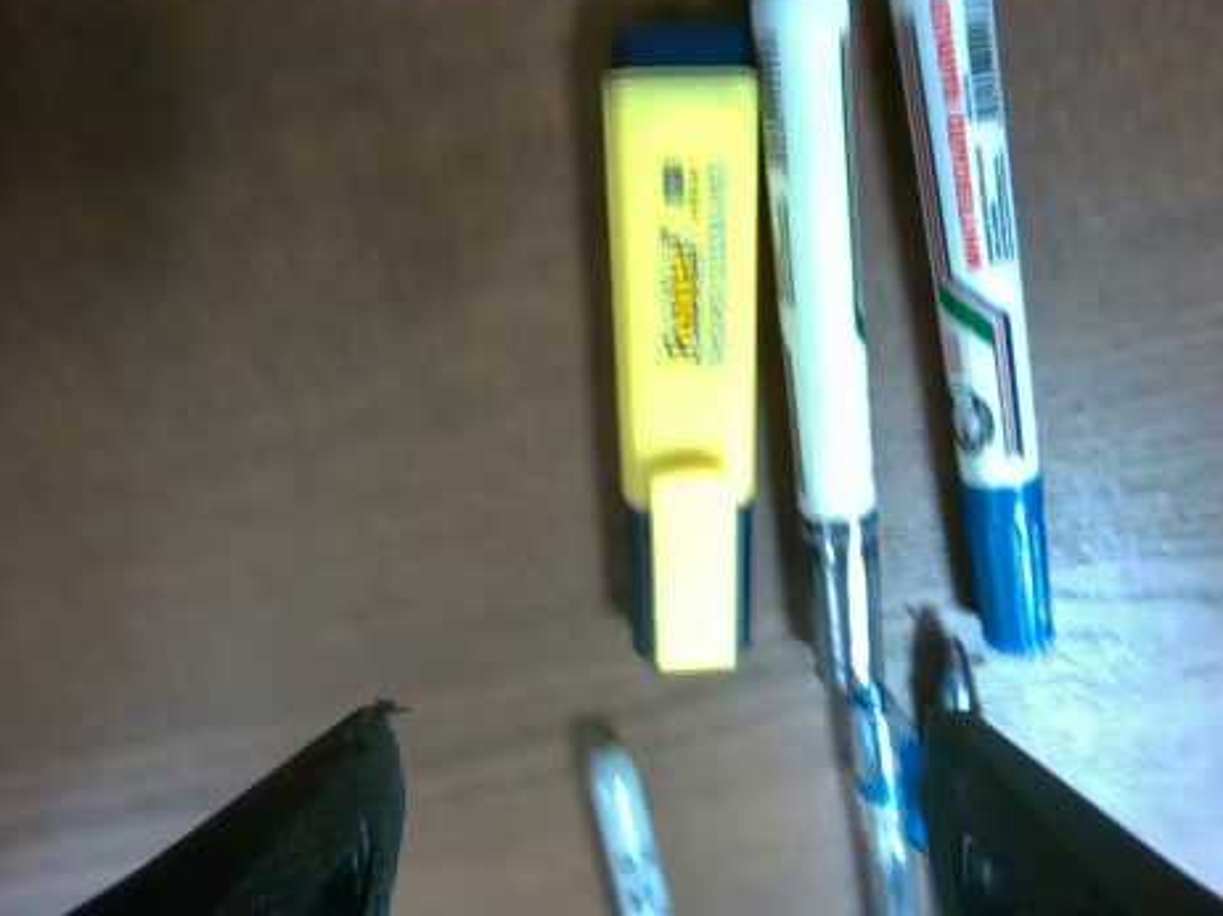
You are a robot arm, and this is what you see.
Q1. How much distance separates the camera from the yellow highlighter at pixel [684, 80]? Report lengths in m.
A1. Around 0.14 meters

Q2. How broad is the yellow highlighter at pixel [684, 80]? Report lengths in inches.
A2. Around 1 inch

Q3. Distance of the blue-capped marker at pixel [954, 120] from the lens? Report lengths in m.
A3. Around 0.14 meters

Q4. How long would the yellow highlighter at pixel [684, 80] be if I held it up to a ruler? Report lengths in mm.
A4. Around 116 millimeters

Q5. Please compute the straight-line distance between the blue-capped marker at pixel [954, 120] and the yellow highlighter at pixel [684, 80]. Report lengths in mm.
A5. Around 46 millimeters

